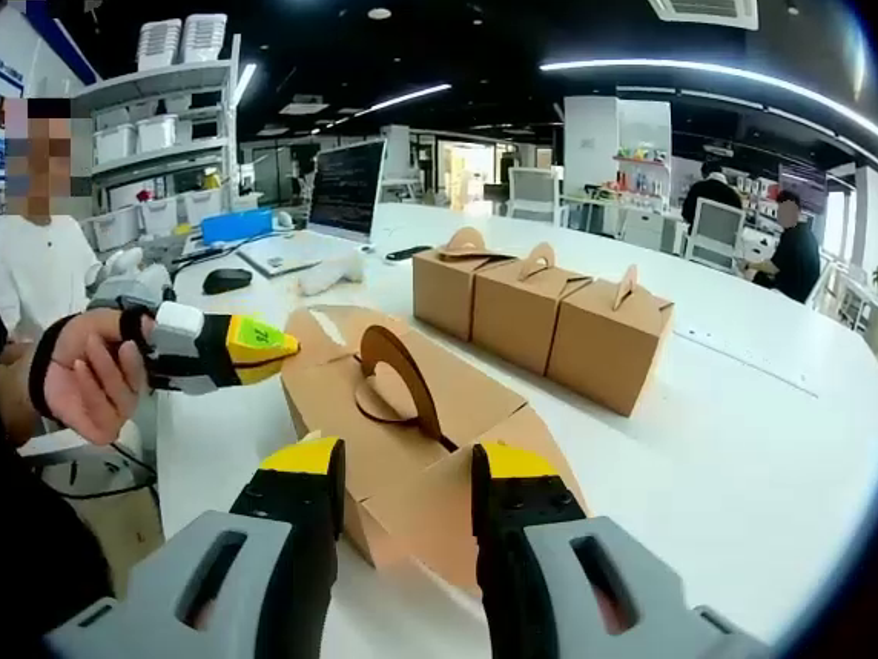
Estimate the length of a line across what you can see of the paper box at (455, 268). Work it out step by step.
Real span ≈ 12.6 cm
Endpoints: (428, 323), (475, 231)
Span in the image = √((475 - 428)² + (323 - 231)²) = 103 px
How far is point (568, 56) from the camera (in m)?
2.698
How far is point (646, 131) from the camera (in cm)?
253.2
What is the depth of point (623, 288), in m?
0.241
